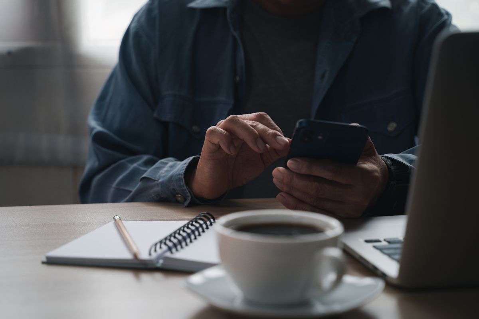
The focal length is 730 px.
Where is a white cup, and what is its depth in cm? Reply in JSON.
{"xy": [280, 256], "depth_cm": 63.5}
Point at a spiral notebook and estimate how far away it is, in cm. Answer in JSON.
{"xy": [149, 243], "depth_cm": 82.8}
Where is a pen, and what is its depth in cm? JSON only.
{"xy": [126, 237], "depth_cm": 84.0}
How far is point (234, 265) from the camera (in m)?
0.651
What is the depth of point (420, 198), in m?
0.672
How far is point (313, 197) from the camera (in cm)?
99.7
